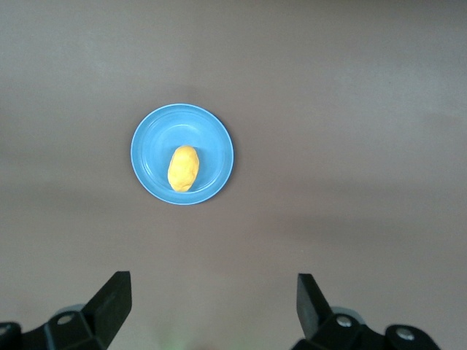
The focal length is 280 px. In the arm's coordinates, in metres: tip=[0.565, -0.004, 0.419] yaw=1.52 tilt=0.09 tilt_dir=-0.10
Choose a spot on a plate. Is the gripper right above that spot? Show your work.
Plate: pixel (216, 138)
Where the gripper would land: (228, 165)
Offset right in the picture ≈ -0.023 m
Offset up in the picture ≈ 0.053 m
Picture right, in the arm's axes = (cos(yaw), sin(yaw)) = (cos(1.52), sin(1.52)) = (0.051, 0.999)
Picture up, in the arm's axes = (-sin(yaw), cos(yaw)) = (-0.999, 0.051)
Move = offset right × picture right + offset up × picture up = -0.023 × (0.051, 0.999) + 0.053 × (-0.999, 0.051) = (-0.054, -0.020) m
New position = tip + move = (0.565, -0.004) + (-0.054, -0.020) = (0.511, -0.024) m
Distance to move = √((-0.054)² + (-0.020)²) = 0.058 m
Lined up (within 0.02 m)? 0.058 ≥ 0.02, so no
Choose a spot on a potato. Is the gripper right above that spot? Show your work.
Potato: pixel (183, 169)
Where the gripper would land: (228, 165)
Offset right in the picture ≈ -0.082 m
Offset up in the picture ≈ 0.000 m
Picture right, in the arm's axes = (cos(yaw), sin(yaw)) = (cos(1.52), sin(1.52)) = (0.051, 0.999)
Picture up, in the arm's axes = (-sin(yaw), cos(yaw)) = (-0.999, 0.051)
Move = offset right × picture right + offset up × picture up = -0.082 × (0.051, 0.999) + 0.000 × (-0.999, 0.051) = (-0.004, -0.082) m
New position = tip + move = (0.565, -0.004) + (-0.004, -0.082) = (0.561, -0.086) m
Distance to move = √((-0.004)² + (-0.082)²) = 0.082 m
Lined up (within 0.02 m)? 0.082 ≥ 0.02, so no
